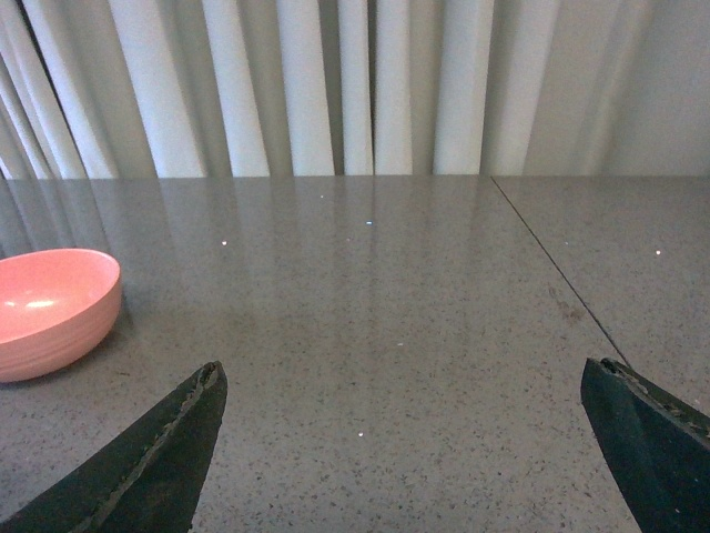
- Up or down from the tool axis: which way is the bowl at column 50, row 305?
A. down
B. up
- A
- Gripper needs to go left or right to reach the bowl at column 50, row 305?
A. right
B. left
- B
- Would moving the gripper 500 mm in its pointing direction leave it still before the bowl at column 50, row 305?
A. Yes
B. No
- B
